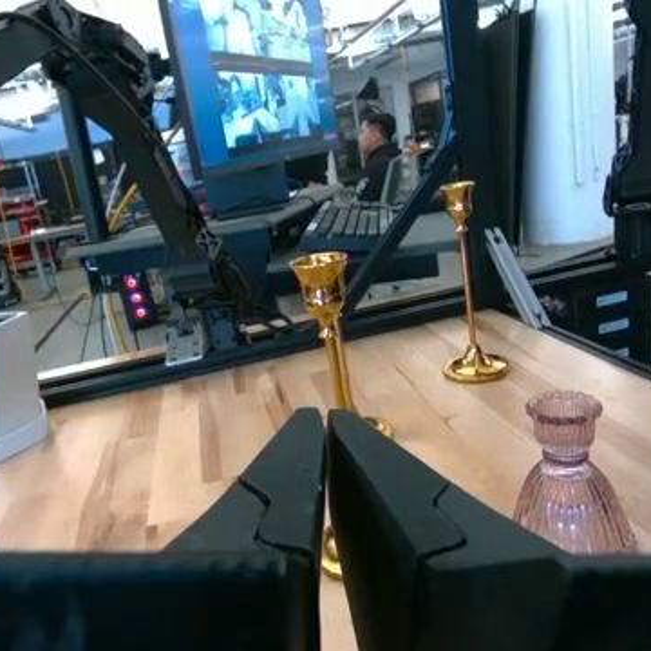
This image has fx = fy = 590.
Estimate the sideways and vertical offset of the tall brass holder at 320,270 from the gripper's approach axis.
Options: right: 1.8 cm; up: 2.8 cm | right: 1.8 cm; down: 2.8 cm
right: 1.8 cm; down: 2.8 cm
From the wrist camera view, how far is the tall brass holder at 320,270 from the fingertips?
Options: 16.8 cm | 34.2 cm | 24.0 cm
24.0 cm
